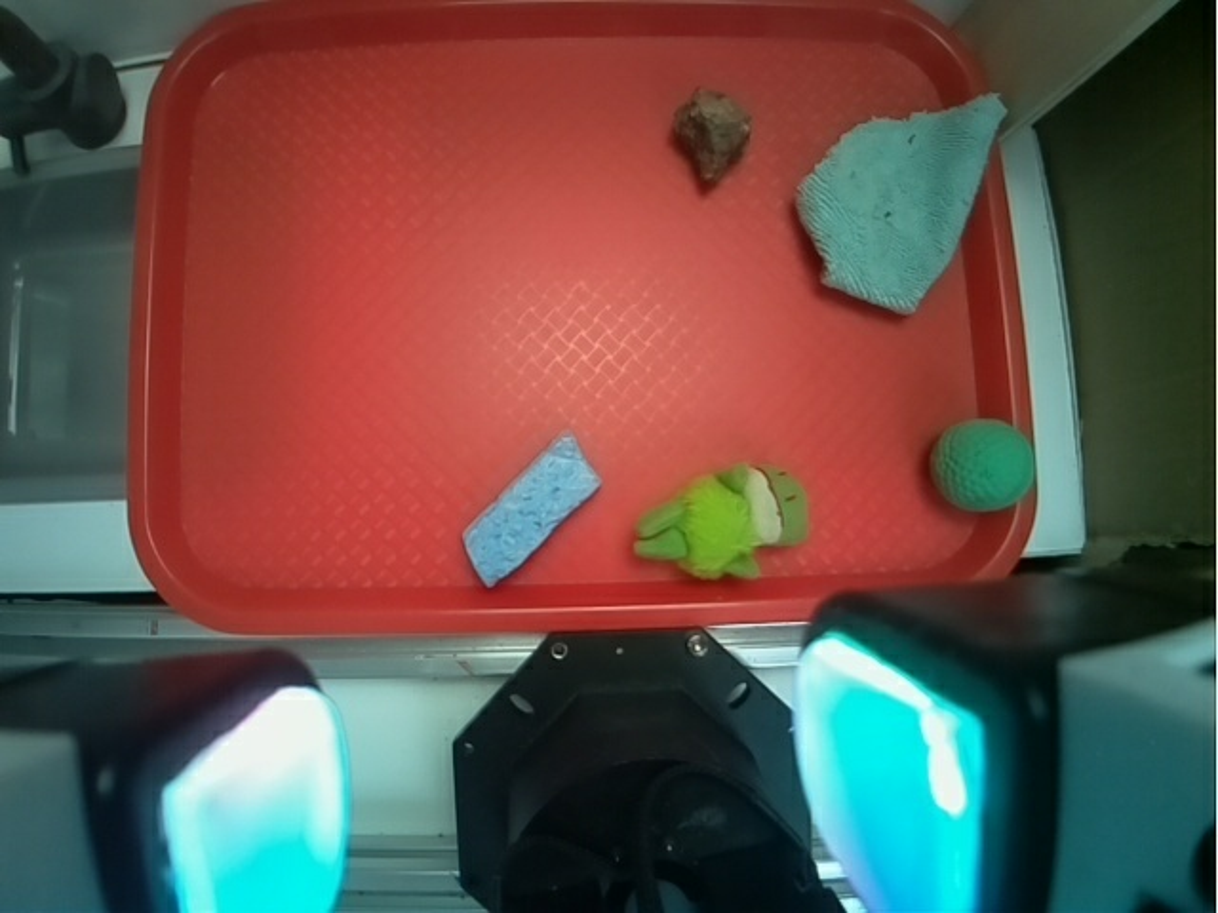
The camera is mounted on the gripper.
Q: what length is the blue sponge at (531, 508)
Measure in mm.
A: Approximately 68 millimeters.
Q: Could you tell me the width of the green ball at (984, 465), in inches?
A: Close to 1.6 inches.
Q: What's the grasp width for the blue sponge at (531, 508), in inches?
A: Around 1.1 inches across.
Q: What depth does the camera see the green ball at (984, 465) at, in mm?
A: 251 millimeters from the camera.
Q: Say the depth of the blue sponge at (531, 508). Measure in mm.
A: Roughly 268 millimeters from the viewpoint.
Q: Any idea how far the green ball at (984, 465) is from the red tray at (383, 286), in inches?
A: That's roughly 10.8 inches.
